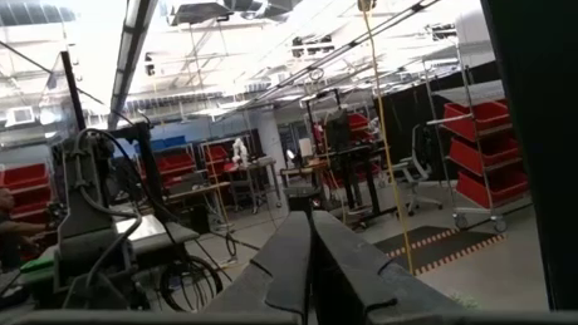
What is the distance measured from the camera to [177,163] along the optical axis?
5.39 metres

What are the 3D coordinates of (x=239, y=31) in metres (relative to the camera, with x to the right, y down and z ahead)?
(-0.668, -1.743, 5.429)

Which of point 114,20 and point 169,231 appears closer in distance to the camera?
point 169,231

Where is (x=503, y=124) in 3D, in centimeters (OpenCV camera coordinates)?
(216.3, -38.1, 422.9)

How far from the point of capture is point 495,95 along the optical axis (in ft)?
13.93

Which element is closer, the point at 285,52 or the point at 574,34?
the point at 574,34

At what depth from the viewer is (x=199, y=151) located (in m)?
5.57

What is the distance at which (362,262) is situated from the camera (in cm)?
7.5

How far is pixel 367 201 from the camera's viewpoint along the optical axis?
5857 mm

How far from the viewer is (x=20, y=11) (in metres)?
3.38

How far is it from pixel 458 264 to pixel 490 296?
0.66 meters

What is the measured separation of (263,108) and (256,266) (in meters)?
5.80

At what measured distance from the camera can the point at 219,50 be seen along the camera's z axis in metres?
5.39

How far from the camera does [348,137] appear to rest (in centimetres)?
552.0

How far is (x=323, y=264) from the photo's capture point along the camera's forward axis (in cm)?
8.6

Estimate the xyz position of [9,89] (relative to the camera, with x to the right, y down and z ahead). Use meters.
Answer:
(-3.266, -0.851, 4.568)

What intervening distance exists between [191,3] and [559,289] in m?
3.60

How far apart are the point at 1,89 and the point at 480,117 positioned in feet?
17.45

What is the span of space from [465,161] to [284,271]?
478.9 cm

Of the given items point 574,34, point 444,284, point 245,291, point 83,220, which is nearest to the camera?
point 245,291

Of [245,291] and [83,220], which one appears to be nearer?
[245,291]

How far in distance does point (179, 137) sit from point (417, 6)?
3.51 meters

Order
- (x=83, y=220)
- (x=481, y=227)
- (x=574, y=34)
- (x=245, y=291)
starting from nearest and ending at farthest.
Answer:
(x=245, y=291) < (x=83, y=220) < (x=574, y=34) < (x=481, y=227)
